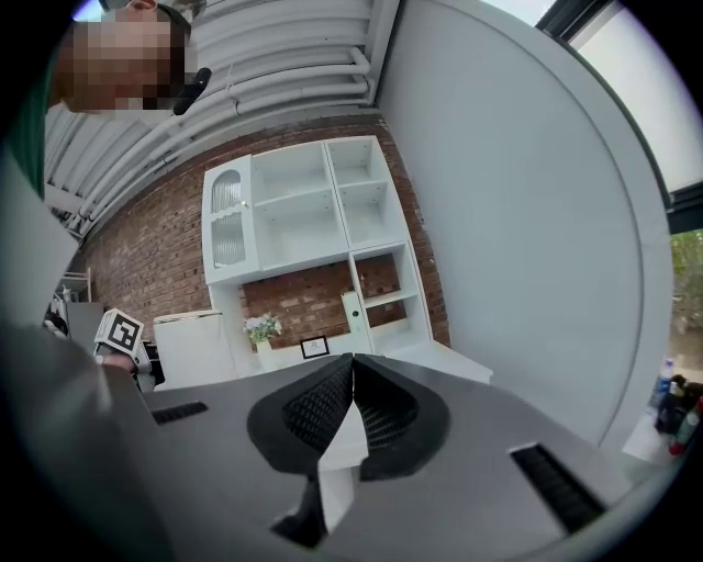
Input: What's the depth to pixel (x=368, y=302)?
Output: ~78.2 cm
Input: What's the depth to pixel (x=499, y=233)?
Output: ~60.1 cm
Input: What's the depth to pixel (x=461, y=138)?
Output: ~60.4 cm
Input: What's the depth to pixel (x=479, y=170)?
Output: ~59.3 cm
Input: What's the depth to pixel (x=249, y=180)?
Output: ~68.9 cm
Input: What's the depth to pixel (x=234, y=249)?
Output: ~66.8 cm
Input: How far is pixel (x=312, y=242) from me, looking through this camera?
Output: ~96.0 cm
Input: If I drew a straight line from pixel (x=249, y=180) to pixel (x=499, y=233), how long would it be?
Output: ~122.4 cm
